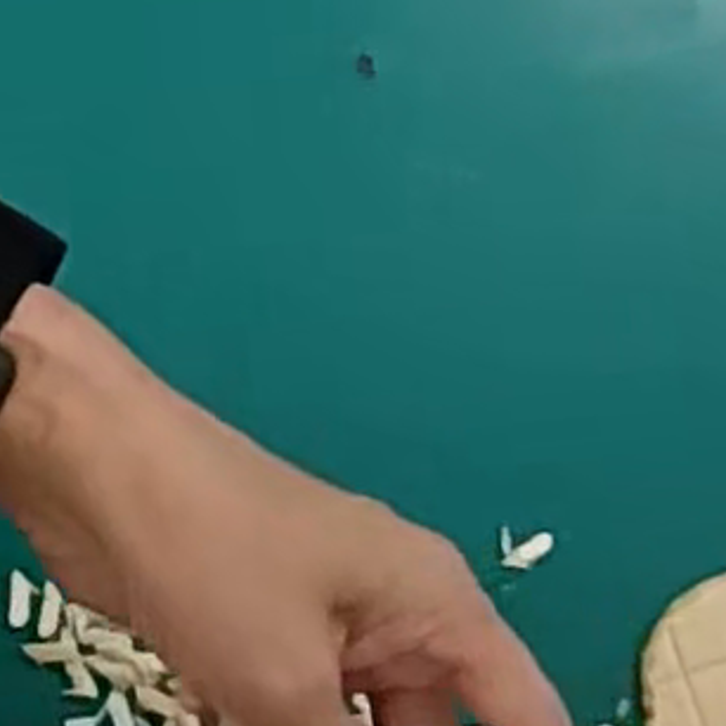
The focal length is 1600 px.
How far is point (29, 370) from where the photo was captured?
32.1cm

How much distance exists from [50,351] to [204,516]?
1.79 inches

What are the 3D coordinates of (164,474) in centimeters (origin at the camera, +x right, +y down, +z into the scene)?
(-4.0, 2.2, 32.4)

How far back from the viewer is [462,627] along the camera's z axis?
0.348 m

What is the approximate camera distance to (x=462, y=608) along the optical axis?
0.347 m

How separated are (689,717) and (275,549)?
0.551 ft

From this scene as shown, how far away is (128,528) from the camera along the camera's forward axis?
0.321 meters

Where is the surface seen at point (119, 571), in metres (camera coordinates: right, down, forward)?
(-0.049, 0.042, 0.326)

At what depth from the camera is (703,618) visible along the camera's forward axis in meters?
0.453

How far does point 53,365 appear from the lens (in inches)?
12.66

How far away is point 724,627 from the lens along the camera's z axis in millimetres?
451

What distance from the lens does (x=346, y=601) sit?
33.8cm

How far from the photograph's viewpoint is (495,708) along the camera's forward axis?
353 millimetres

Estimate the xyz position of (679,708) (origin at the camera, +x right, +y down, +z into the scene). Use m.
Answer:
(0.087, 0.095, 0.445)
